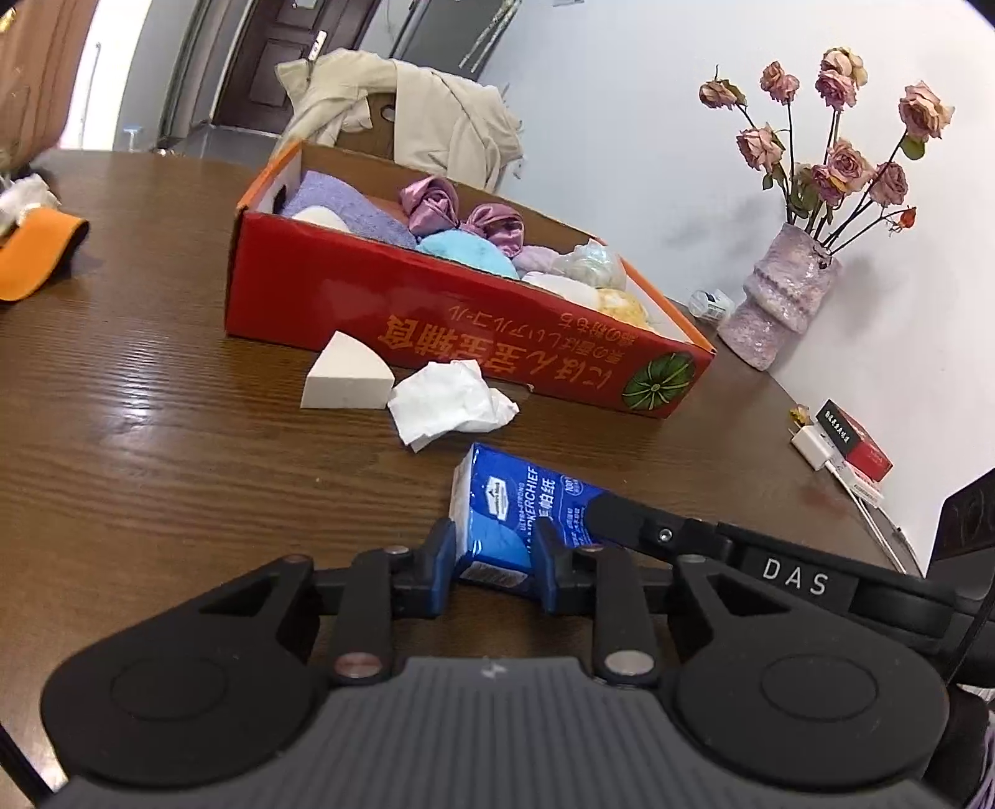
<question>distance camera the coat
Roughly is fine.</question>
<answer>85 cm</answer>
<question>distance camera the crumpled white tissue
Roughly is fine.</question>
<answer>22 cm</answer>
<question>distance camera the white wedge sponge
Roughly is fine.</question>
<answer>20 cm</answer>
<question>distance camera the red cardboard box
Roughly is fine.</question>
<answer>24 cm</answer>
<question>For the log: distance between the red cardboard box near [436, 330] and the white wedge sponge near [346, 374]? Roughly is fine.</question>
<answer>6 cm</answer>
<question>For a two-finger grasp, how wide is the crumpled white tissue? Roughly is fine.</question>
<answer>5 cm</answer>
